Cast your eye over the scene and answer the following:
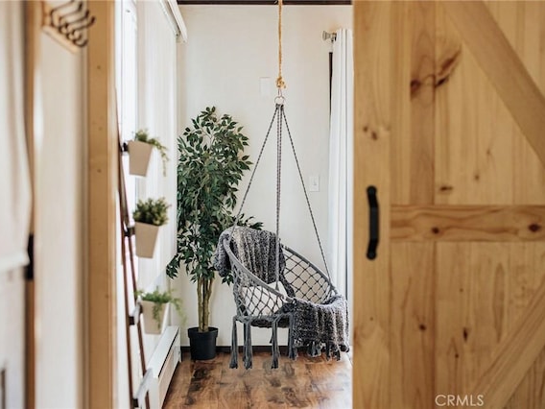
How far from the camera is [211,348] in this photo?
4226mm

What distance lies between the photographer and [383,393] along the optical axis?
6.83 feet

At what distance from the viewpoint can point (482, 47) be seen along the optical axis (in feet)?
6.75

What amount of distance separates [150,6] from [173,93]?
1.10m

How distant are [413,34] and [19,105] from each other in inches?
50.7

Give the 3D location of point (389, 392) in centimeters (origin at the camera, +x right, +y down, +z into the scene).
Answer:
(40, 65, 208)

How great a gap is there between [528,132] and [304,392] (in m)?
2.11

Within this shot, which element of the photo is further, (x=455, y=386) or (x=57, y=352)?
(x=455, y=386)

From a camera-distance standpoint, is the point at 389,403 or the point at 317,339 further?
the point at 317,339

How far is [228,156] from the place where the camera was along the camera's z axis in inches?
166

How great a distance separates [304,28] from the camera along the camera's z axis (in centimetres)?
449

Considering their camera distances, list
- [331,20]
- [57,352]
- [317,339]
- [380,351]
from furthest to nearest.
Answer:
[331,20] → [317,339] → [380,351] → [57,352]

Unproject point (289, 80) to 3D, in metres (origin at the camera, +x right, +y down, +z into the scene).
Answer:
(0.12, -0.92, 4.49)

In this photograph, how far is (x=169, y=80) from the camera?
3.80 metres

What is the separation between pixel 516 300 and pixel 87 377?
1458 mm

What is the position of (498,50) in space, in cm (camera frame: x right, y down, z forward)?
(77, -53, 207)

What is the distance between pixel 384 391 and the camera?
2.08 metres

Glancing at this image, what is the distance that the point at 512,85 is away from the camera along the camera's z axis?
6.80 ft

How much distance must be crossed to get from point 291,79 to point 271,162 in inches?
25.2

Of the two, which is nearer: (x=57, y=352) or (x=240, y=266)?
(x=57, y=352)

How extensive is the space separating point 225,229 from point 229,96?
1077 mm

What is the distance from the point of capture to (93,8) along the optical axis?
6.13 feet

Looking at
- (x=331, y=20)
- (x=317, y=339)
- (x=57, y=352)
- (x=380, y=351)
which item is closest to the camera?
(x=57, y=352)
